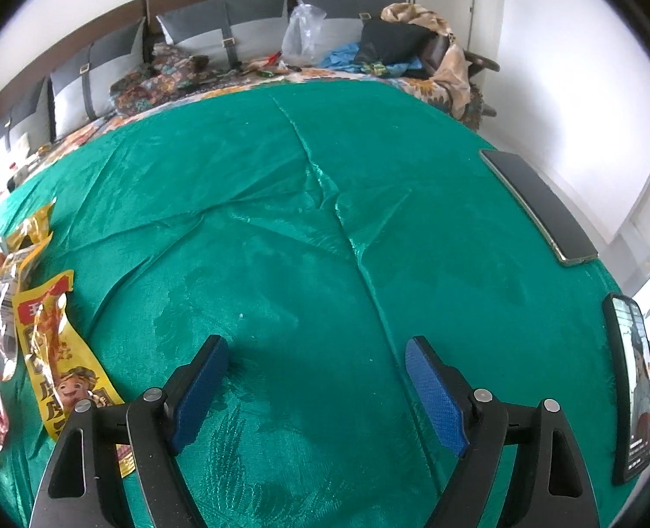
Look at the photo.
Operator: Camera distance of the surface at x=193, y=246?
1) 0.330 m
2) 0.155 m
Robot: 2) 0.155 m
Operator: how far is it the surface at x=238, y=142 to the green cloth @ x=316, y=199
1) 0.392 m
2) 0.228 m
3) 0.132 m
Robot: 3) 0.132 m
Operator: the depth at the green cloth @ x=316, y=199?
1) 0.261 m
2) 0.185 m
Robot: 2) 0.185 m
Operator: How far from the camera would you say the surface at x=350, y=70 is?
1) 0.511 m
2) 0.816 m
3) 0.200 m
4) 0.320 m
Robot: 2) 0.816 m
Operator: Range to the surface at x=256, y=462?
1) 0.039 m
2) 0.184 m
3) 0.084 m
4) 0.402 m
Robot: 3) 0.084 m
